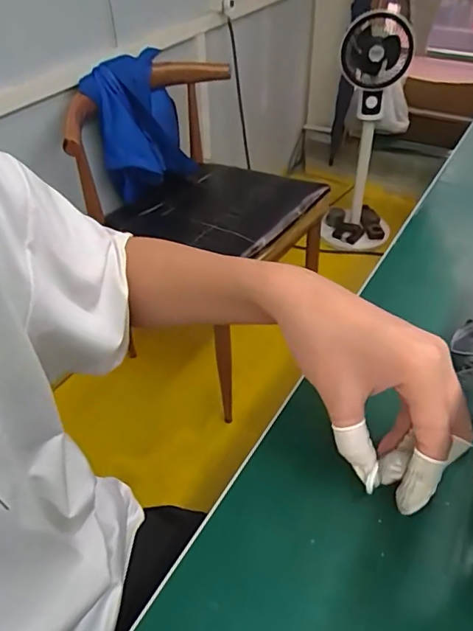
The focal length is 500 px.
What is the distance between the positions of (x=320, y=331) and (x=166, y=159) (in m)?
1.10

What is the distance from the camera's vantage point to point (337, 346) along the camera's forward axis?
0.939ft

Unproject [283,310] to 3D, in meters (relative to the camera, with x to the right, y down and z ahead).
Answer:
(0.029, -0.003, 0.310)

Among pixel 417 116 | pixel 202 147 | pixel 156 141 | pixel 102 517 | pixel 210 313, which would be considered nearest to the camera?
pixel 210 313

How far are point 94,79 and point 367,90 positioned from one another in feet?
3.13

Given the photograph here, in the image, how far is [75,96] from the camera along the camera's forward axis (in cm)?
106.6

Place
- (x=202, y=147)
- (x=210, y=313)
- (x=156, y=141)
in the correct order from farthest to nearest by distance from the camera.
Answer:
(x=202, y=147) > (x=156, y=141) > (x=210, y=313)

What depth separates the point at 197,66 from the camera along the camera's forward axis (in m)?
1.24

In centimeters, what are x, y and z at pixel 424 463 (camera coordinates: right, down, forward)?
(10.4, 8.2, 27.4)

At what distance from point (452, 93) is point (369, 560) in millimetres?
2106

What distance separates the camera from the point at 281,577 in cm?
28.5

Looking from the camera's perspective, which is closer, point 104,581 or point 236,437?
point 104,581

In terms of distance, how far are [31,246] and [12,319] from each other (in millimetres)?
47

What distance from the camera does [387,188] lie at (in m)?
2.38

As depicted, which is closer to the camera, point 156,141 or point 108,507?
point 108,507

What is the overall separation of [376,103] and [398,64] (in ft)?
0.47

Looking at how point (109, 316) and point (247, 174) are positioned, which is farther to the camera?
point (247, 174)

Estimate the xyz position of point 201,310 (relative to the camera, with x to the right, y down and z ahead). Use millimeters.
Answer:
(-29, -4, 410)

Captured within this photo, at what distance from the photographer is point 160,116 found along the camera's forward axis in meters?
1.28

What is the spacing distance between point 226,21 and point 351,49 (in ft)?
1.41

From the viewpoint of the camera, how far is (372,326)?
283mm

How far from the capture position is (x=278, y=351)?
1.41 m

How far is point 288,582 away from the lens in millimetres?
284
